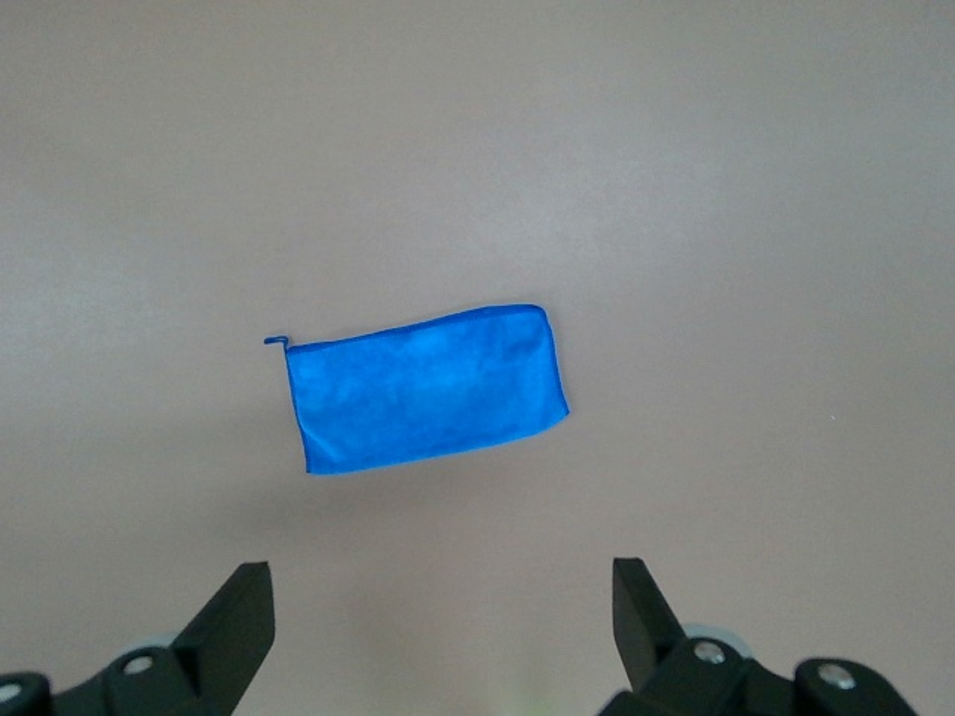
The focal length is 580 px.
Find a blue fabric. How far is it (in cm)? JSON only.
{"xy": [463, 381], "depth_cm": 63.1}
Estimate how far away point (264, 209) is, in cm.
61.4
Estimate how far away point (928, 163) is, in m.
0.60
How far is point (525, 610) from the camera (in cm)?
66.4
